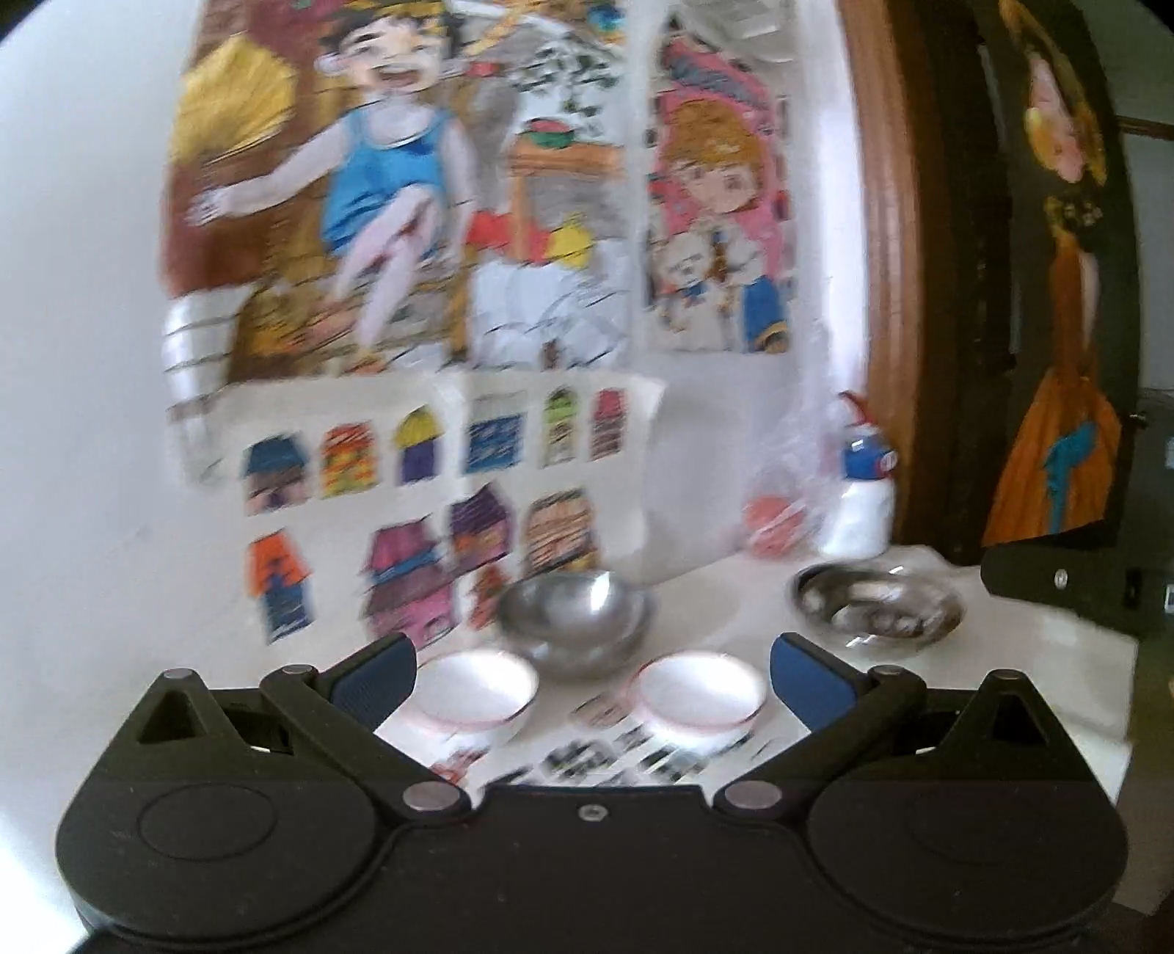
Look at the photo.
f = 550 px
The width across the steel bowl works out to 11.6 centimeters.
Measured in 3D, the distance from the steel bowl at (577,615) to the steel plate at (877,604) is 29.2 centimeters.
